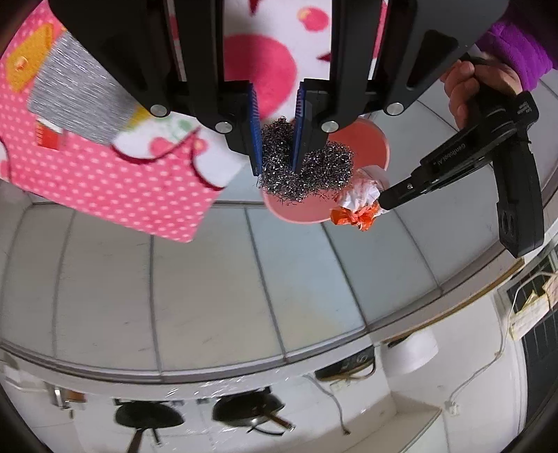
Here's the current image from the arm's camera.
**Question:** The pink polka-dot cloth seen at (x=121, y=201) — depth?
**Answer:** ~23.9 cm.

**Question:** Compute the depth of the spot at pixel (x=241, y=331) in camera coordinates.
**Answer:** ~61.3 cm.

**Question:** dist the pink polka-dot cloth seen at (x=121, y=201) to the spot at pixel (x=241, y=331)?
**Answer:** ~53.9 cm.

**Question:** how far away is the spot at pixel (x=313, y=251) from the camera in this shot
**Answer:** ~94.0 cm.

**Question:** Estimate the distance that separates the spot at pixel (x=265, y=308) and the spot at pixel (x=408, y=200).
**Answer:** ~63.4 cm.

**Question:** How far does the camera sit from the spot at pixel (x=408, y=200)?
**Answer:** ~16.8 cm.

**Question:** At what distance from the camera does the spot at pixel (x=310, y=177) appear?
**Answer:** ~13.5 cm.

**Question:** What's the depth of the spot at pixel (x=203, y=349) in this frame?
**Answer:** ~53.1 cm.

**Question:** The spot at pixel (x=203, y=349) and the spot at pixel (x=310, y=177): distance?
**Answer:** ~61.9 cm.

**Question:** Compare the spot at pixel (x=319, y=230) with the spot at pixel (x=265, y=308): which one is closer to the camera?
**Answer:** The spot at pixel (x=265, y=308).

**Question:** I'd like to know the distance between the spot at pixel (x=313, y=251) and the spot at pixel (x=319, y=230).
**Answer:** ~14.0 cm.

